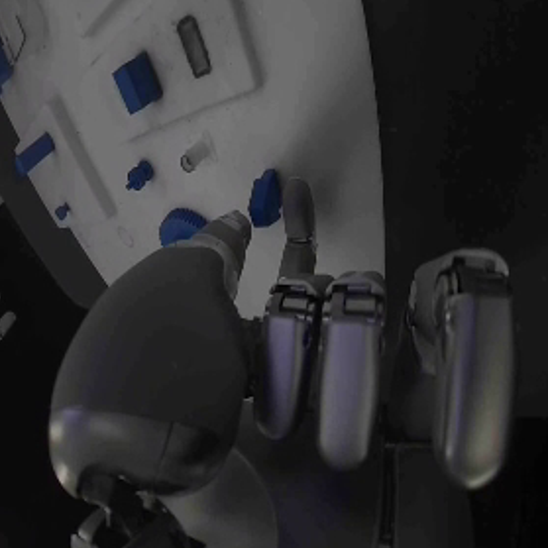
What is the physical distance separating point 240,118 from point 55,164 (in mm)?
208

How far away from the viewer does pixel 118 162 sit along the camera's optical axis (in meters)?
0.183

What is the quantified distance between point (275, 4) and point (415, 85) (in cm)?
6.8

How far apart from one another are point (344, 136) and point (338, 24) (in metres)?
0.042

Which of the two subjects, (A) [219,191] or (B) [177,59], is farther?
(A) [219,191]

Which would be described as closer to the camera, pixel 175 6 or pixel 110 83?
pixel 175 6

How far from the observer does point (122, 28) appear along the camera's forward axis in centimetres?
11.3

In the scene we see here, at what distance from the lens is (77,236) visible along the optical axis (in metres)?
0.304

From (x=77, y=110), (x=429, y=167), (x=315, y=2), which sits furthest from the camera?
(x=77, y=110)

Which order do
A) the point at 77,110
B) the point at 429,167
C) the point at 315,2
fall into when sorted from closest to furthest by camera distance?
1. the point at 315,2
2. the point at 429,167
3. the point at 77,110

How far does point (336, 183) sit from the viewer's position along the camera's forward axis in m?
0.136

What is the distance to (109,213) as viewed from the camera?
0.716 ft

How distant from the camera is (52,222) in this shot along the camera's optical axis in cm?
32.9

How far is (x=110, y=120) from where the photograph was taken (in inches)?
6.20

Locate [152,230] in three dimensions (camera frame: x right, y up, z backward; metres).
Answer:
(-0.110, 0.031, -0.222)

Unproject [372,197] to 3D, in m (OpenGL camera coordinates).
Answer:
(0.052, 0.032, -0.133)

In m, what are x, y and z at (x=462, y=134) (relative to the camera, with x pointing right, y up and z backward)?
(0.091, 0.050, -0.101)

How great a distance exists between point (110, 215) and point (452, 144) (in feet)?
0.880

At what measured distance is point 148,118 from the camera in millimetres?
140

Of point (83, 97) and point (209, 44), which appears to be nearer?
point (209, 44)

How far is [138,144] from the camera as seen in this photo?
0.541 feet

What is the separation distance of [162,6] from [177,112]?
48 mm

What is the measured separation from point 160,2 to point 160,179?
0.104 metres
